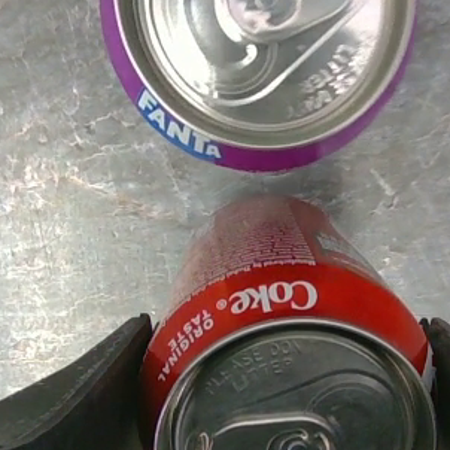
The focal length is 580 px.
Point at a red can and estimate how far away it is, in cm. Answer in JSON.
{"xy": [286, 368], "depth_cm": 10.6}
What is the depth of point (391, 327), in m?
0.111
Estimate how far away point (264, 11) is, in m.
0.104
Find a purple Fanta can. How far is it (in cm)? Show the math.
Location: (260, 29)
Opposite edges: (106, 42), (409, 42)
Span in the image = 409 - 106 = 303 px
Actual span: about 5.8 cm
Depth = focal length * actual span / span in the image = 580 * 5.8 / 303 = 11.1 cm
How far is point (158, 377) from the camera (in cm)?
11.2
